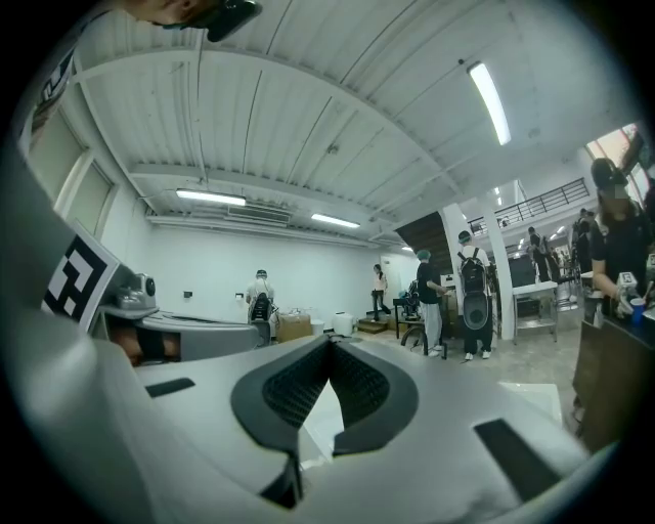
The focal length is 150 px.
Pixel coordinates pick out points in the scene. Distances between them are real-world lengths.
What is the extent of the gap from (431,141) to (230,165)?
113.62 inches

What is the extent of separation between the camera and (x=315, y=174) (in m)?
2.286

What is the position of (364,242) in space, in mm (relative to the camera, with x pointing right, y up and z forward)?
(1158, 594, 4700)

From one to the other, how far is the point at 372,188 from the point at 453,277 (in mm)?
2888

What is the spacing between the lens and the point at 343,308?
4.352 meters

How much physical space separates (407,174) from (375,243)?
2.803m

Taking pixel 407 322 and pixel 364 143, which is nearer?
pixel 364 143

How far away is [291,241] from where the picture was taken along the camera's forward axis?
4053mm

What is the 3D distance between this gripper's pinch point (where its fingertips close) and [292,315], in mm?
3127

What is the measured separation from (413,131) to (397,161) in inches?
21.75

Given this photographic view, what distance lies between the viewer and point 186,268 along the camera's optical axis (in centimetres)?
271.6

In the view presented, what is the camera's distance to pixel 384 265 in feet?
18.109

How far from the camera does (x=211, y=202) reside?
2.618m

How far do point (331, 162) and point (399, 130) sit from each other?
1.046 meters

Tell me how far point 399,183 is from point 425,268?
1605 mm

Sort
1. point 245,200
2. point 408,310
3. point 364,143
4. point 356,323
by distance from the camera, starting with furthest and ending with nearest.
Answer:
point 356,323 → point 408,310 → point 245,200 → point 364,143

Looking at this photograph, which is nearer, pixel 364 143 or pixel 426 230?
pixel 364 143

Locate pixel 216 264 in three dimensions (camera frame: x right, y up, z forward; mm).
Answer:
(-2515, -77, 3065)

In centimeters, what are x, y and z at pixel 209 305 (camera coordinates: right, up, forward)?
(-257.2, -96.6, 281.8)

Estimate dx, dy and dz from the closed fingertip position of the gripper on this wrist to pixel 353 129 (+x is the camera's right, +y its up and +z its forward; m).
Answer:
(0.322, 1.646, 1.416)

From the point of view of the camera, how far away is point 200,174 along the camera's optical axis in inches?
66.70

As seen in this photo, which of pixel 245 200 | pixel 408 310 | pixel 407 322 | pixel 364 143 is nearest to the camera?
pixel 364 143

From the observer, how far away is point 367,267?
516.2 centimetres

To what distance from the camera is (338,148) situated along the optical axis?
1814 mm

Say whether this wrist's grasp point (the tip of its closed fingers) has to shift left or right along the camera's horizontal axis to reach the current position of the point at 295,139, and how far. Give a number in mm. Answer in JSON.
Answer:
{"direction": "left", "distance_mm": 399}

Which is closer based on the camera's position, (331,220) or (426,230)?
(331,220)

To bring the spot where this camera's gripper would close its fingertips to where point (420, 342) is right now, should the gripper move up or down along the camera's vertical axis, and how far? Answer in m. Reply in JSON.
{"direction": "down", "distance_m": 1.428}
